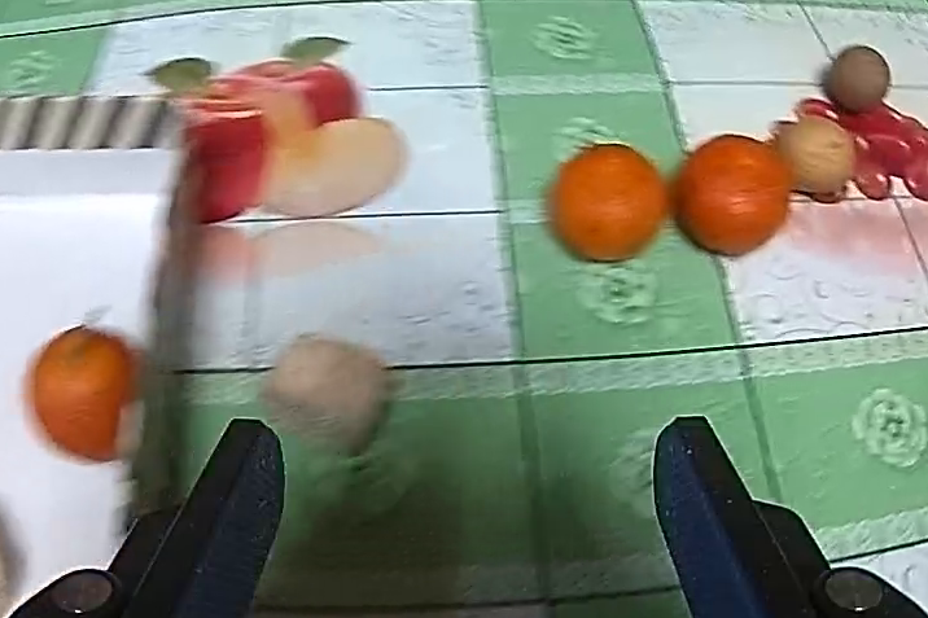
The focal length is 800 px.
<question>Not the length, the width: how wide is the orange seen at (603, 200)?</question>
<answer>30 mm.</answer>
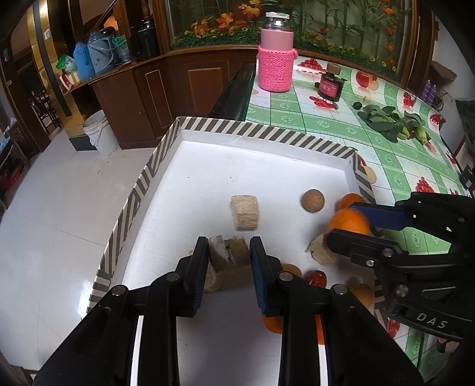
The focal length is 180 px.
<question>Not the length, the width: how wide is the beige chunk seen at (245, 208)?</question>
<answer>20 mm.</answer>
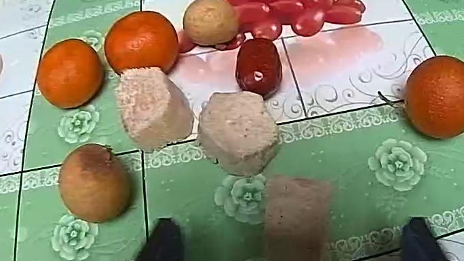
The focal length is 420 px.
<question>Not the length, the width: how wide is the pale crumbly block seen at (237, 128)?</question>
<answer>28 mm.</answer>
